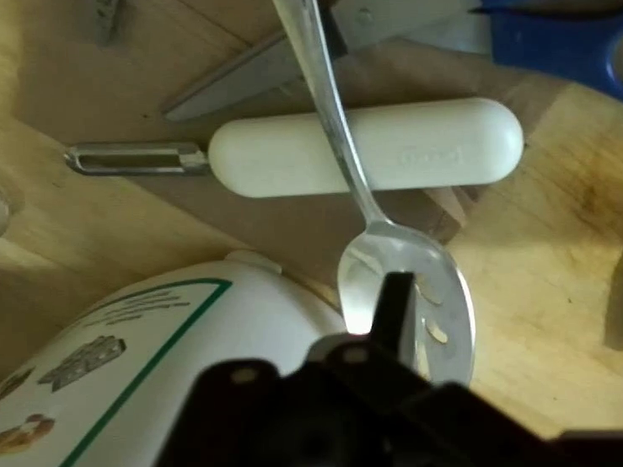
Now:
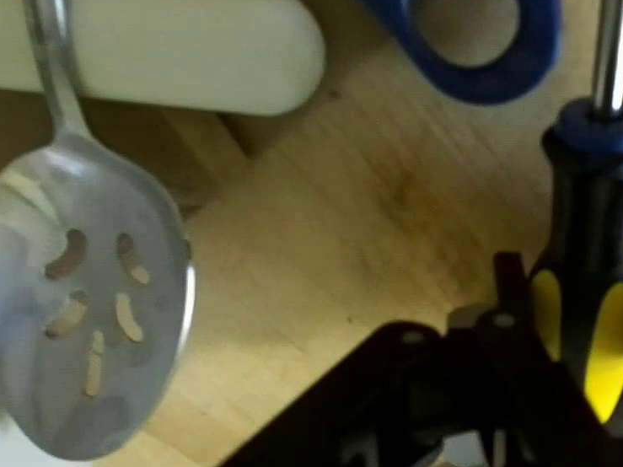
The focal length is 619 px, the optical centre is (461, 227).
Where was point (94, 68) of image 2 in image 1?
[377, 172]
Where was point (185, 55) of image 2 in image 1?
[427, 152]
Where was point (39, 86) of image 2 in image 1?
[348, 189]
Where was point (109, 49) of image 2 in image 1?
[382, 159]
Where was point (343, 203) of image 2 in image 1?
[547, 218]
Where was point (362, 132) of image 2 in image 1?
[552, 167]
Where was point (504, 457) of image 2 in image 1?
on the gripper
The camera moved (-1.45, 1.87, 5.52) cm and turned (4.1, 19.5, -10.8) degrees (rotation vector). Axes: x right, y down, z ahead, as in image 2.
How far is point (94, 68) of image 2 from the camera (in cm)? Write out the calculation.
Same point in image 1: (377, 172)
Lens distortion: small
Corrected for the turn = (377, 172) rotated by (-4.1, -19.5, 10.8) degrees = (154, 175)
Parallax in y = 175 − 68 = 107 px
Pixels from centre = 175 − 227 = -52 px
Depth = (focal length × move down − pixels from centre × move ahead) ÷ parallax = (619 × 1.87 − (-52) × 5.52) ÷ 107 = (1157.53 − (-287.04)) ÷ 107 = 1444.57 ÷ 107 = 13.5 cm
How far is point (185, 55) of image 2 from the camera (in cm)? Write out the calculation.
Same point in image 1: (427, 152)
Lens distortion: small
Corrected for the turn = (427, 152) rotated by (-4.1, -19.5, 10.8) degrees = (217, 166)
Parallax in y = 166 − 55 = 111 px
Pixels from centre = 166 − 227 = -61 px
Depth = (focal length × move down − pixels from centre × move ahead) ÷ parallax = (619 × 1.87 − (-61) × 5.52) ÷ 111 = (1157.53 − (-336.72)) ÷ 111 = 1494.25 ÷ 111 = 13.5 cm
